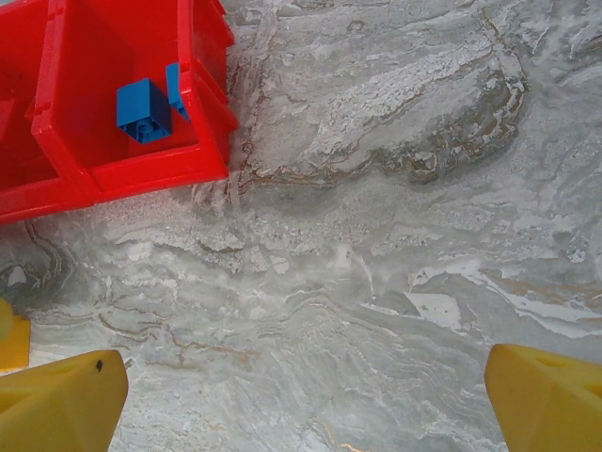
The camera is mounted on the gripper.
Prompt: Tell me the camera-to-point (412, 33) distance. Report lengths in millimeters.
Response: 289

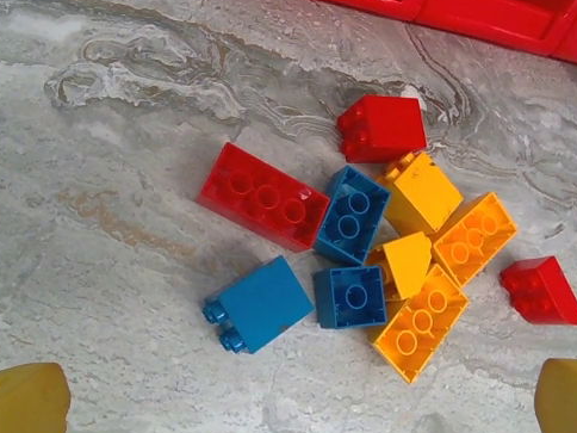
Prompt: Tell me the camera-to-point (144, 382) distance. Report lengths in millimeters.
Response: 227

